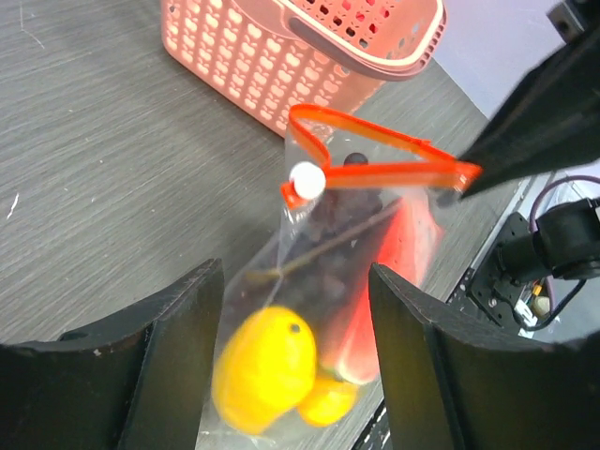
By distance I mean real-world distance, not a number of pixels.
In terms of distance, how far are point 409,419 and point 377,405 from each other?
1.055ft

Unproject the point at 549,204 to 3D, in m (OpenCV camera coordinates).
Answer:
(0.443, -0.039, 0.643)

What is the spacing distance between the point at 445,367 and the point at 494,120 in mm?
143

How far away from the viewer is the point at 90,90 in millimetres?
385

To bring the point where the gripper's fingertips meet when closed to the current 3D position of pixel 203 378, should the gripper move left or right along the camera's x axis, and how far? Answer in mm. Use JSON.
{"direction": "left", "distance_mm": 29}

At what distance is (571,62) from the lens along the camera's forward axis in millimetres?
122

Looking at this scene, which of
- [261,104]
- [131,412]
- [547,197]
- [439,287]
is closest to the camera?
[131,412]

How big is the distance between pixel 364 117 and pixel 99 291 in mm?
410

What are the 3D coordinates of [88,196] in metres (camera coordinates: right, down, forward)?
(-0.200, -0.029, 0.345)

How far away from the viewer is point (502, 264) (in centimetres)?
51.8

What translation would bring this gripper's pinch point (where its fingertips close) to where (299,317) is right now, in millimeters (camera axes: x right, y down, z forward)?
(2, 44, 98)

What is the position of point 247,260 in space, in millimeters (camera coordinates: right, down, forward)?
(-56, 35, 385)

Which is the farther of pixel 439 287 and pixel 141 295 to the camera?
pixel 439 287

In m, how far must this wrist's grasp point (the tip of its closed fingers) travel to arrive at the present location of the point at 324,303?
0.102

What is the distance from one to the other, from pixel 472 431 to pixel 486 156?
0.115m

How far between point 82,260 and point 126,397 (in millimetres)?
303

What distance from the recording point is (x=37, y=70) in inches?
14.58

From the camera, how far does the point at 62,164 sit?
1.135 feet

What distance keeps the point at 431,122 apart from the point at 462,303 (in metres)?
0.298

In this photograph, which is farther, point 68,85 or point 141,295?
point 68,85

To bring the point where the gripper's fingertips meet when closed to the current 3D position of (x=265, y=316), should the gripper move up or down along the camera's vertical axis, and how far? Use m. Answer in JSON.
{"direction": "down", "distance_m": 0.043}

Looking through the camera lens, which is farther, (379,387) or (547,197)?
(547,197)

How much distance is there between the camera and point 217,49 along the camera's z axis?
0.383 m

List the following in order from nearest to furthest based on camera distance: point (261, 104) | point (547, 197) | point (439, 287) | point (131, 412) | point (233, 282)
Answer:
point (131, 412)
point (233, 282)
point (261, 104)
point (439, 287)
point (547, 197)

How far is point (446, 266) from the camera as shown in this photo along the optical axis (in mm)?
495

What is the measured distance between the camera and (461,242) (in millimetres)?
524

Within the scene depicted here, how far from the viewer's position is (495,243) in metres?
0.542
